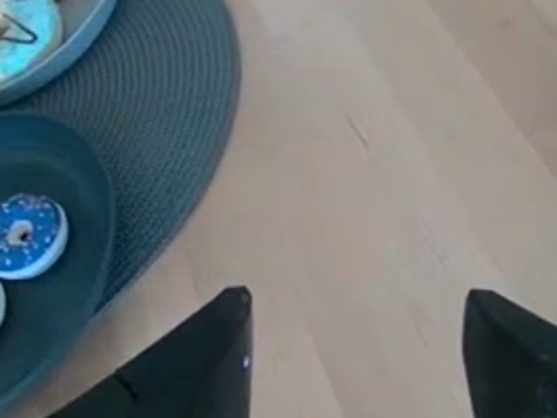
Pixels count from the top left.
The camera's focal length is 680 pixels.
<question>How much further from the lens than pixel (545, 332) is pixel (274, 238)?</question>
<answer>10.4 inches.</answer>
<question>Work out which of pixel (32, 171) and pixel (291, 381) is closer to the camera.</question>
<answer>Pixel (291, 381).</answer>
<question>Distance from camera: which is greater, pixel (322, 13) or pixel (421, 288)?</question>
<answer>Pixel (322, 13).</answer>
